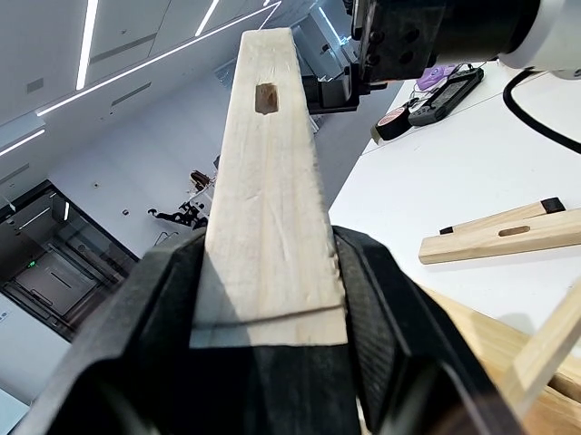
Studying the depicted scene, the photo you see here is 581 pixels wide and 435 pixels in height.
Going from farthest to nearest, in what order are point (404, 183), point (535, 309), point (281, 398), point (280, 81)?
point (404, 183) → point (535, 309) → point (280, 81) → point (281, 398)

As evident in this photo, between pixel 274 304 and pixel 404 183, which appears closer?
pixel 274 304

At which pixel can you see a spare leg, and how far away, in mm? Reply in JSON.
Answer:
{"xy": [507, 233], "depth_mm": 268}

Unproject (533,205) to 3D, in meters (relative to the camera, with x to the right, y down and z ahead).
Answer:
(0.241, -0.022, 0.269)

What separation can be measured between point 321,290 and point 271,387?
0.03 metres

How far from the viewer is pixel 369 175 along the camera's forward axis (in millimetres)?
655

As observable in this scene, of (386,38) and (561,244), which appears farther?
(561,244)

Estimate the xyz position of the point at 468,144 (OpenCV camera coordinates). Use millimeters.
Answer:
(305, -141, 463)

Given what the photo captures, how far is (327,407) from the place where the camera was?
5.9cm

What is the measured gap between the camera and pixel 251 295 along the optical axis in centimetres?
7.2

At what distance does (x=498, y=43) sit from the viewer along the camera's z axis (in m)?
0.16

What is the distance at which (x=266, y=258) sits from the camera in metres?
0.08

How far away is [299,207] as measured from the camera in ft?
0.29

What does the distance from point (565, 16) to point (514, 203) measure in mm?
213

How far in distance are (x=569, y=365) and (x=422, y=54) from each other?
0.612 ft

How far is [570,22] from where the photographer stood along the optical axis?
150mm

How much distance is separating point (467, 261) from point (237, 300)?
31.0 centimetres

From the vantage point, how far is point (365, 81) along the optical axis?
0.570ft
